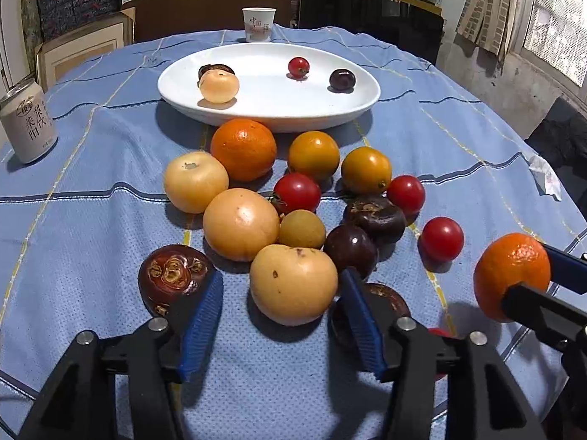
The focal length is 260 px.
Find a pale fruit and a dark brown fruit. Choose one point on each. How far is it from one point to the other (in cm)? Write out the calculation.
Pale fruit: pixel (292, 283), depth: about 10.4 cm
Dark brown fruit: pixel (376, 215), depth: about 14.5 cm
Difference across the image: about 5.8 cm
Depth difference = 14.5 - 10.4 = 4.1 cm
Distance = sqrt(difference across the image^2 + depth difference^2) = sqrt(5.8^2 + 4.1^2) = 7.1 cm
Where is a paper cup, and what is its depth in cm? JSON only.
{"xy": [257, 19], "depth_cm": 43.0}
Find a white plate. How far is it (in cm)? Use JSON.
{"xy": [288, 105], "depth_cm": 26.3}
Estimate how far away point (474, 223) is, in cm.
17.8
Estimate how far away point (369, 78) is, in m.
0.279
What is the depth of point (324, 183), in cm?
19.5
